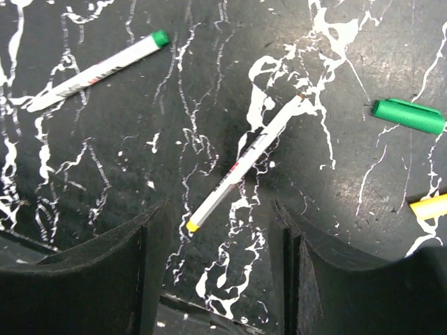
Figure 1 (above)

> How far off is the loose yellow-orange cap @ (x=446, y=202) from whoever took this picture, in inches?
Roughly 7.5 inches.
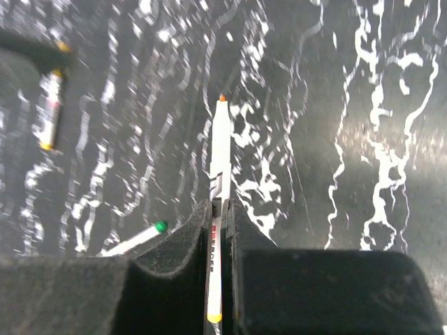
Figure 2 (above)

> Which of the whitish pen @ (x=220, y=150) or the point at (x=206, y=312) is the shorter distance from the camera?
The closer one is the point at (x=206, y=312).
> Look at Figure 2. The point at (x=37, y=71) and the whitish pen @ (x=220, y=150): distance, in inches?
Roughly 4.3 inches.
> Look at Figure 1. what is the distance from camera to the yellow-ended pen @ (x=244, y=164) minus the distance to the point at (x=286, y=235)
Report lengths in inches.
About 4.4 inches.
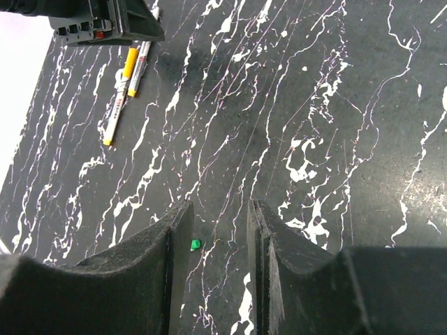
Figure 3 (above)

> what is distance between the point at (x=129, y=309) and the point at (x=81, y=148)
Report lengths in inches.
Straight line: 18.4 inches.
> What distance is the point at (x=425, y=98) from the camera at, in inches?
About 8.9 inches.
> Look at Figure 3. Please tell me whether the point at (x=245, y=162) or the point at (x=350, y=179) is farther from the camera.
Looks like the point at (x=245, y=162).
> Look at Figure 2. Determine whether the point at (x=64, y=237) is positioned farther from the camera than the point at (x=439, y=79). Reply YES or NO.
YES
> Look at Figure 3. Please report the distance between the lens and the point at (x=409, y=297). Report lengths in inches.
The point at (x=409, y=297) sits about 1.2 inches away.
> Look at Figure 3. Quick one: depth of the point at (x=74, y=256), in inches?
I'd say 17.6 inches.
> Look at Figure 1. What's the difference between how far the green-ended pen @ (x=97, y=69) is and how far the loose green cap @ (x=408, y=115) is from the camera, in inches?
Looks like 1.6 inches.
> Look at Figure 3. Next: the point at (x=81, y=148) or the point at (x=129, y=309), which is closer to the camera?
That's the point at (x=129, y=309).
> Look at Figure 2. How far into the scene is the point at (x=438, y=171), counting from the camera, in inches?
About 8.6 inches.
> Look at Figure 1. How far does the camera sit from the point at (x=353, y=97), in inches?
Around 7.7 inches.
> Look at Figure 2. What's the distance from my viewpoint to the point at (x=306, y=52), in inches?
Roughly 10.4 inches from the viewpoint.
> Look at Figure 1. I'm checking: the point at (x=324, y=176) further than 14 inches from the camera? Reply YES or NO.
NO
